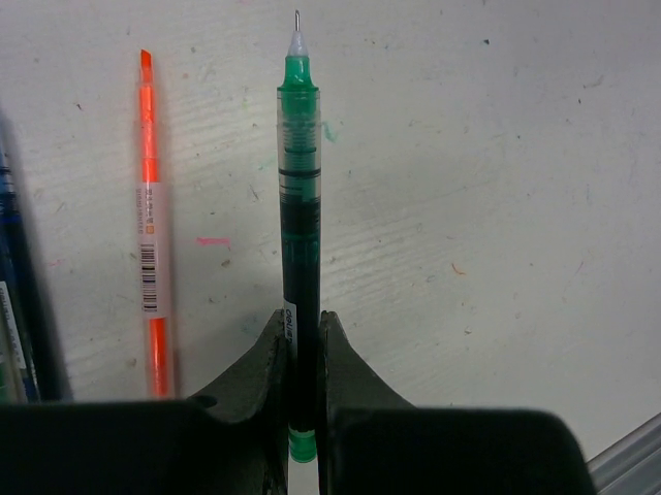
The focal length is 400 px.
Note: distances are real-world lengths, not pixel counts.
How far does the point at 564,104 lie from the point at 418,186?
0.098 metres

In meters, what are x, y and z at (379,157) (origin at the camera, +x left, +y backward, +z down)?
(-0.019, -0.177, -0.041)

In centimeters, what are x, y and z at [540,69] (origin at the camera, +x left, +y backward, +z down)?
(-10.4, -20.3, -9.2)

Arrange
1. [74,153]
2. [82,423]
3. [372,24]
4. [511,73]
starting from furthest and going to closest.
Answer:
[511,73] → [372,24] → [74,153] → [82,423]

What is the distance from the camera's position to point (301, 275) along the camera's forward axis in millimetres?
98

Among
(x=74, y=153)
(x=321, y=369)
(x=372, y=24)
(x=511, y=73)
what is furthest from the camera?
(x=511, y=73)

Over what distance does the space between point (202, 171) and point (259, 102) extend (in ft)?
0.115

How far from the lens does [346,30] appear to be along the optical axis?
167mm

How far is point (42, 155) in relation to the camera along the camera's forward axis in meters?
0.134

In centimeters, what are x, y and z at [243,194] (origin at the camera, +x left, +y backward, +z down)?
(3.7, -15.8, -2.2)

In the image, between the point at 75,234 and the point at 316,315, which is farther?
the point at 75,234

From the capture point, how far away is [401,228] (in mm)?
184

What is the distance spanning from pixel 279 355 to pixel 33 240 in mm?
99

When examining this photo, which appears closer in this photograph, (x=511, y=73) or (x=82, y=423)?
(x=82, y=423)

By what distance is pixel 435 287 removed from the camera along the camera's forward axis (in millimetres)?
193

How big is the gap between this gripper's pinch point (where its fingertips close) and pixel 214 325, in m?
0.042

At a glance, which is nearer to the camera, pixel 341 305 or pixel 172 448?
pixel 172 448

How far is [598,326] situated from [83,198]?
26.9 cm

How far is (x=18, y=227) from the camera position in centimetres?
13.0

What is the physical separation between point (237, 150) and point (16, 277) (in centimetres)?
8.5

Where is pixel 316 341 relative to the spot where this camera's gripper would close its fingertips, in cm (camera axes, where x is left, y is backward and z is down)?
(-0.3, 4.0, 0.0)

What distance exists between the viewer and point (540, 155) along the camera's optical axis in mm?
208

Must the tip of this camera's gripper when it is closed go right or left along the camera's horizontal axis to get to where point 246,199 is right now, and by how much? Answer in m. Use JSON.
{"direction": "left", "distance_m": 0.028}

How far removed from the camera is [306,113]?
8.3cm

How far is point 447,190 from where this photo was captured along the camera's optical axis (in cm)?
19.0

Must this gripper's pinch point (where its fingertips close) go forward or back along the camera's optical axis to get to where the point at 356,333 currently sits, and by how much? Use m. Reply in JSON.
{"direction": "forward", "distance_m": 0.033}

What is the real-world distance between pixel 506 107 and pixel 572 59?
0.051 m
